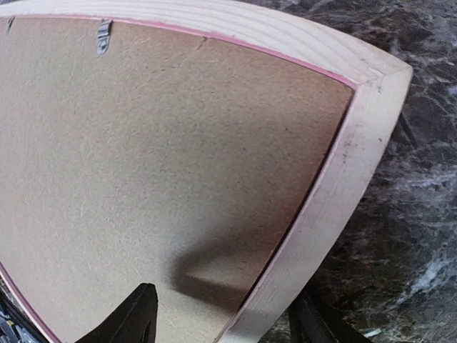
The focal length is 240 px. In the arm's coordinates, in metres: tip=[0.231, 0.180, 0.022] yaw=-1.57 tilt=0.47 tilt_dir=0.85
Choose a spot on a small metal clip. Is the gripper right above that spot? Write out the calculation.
Small metal clip: pixel (103, 33)
Going straight down, the gripper lands at: (228, 288)
Offset right in the picture ≈ -0.068 m
Offset up in the picture ≈ 0.121 m
Picture right, in the arm's axes = (cos(yaw), sin(yaw)) = (cos(-1.57), sin(-1.57)) = (0.001, -1.000)
Picture up, in the arm's axes = (-sin(yaw), cos(yaw)) = (1.000, 0.001)
Move = offset right × picture right + offset up × picture up = -0.068 × (0.001, -1.000) + 0.121 × (1.000, 0.001) = (0.121, 0.068) m
Goal = tip + move = (0.231, 0.180) + (0.121, 0.068) = (0.352, 0.248) m
Distance to move = √(0.121² + 0.068²) = 0.139 m
Lined up (within 0.02 m)? 0.139 ≥ 0.02, so no
